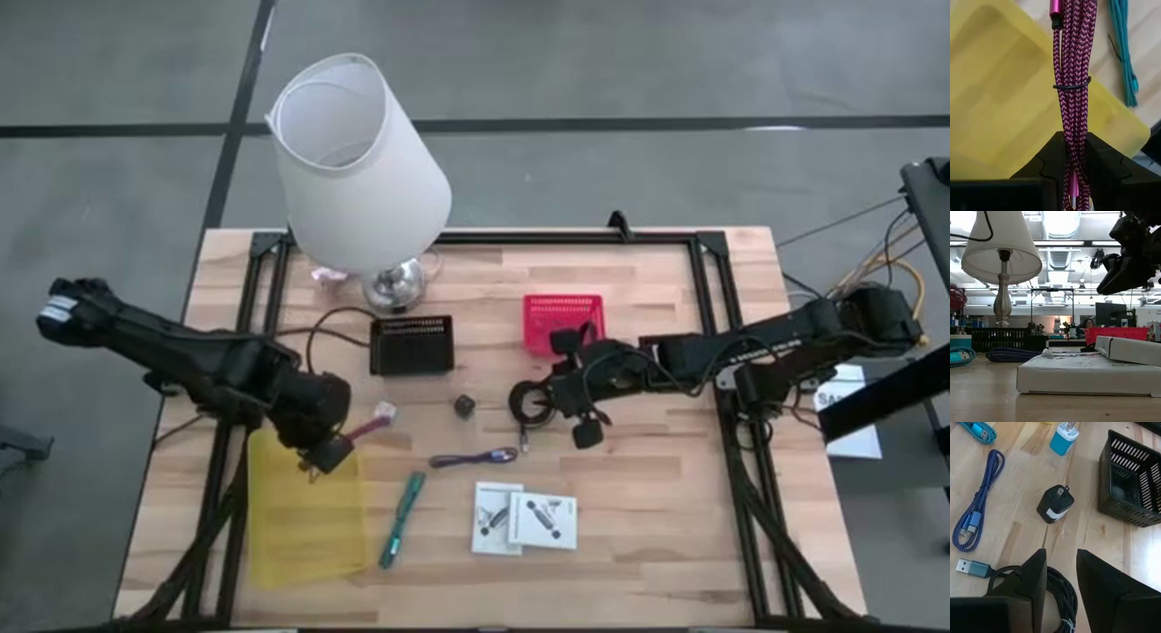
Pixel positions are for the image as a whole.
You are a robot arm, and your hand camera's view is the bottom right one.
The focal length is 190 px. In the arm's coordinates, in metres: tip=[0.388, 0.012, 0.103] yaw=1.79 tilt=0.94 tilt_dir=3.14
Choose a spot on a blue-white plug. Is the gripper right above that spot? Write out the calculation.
Blue-white plug: pixel (1064, 438)
Going straight down, the gripper lands at: (1025, 596)
Gap right in the picture ≈ 0.042 m
Gap up in the picture ≈ 0.240 m
Picture right, in the arm's axes = (cos(yaw), sin(yaw)) = (cos(1.79), sin(1.79)) = (-0.217, 0.976)
Picture up, in the arm's axes = (-sin(yaw), cos(yaw)) = (-0.976, -0.217)
Move = gap right · picture right + gap up · picture up = 0.042 · (-0.217, 0.976) + 0.240 · (-0.976, -0.217) = (-0.243, -0.011) m
New position = tip + move = (0.388, 0.012) + (-0.243, -0.011) = (0.145, 0.001) m
Length of the move = √((-0.243)² + (-0.011)²) = 0.243 m
Lined up (within 0.02 m)? 0.243 ≥ 0.02, so no
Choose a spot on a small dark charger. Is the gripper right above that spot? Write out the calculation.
Small dark charger: pixel (1055, 504)
Going straight down, the gripper lands at: (1025, 596)
Gap right in the picture ≈ 0.024 m
Gap up in the picture ≈ 0.101 m
Picture right, in the arm's axes = (cos(yaw), sin(yaw)) = (cos(1.79), sin(1.79)) = (-0.217, 0.976)
Picture up, in the arm's axes = (-sin(yaw), cos(yaw)) = (-0.976, -0.217)
Move = gap right · picture right + gap up · picture up = 0.024 · (-0.217, 0.976) + 0.101 · (-0.976, -0.217) = (-0.104, 0.002) m
New position = tip + move = (0.388, 0.012) + (-0.104, 0.002) = (0.284, 0.014) m
Length of the move = √((-0.104)² + 0.002²) = 0.104 m
Lined up (within 0.02 m)? 0.104 ≥ 0.02, so no
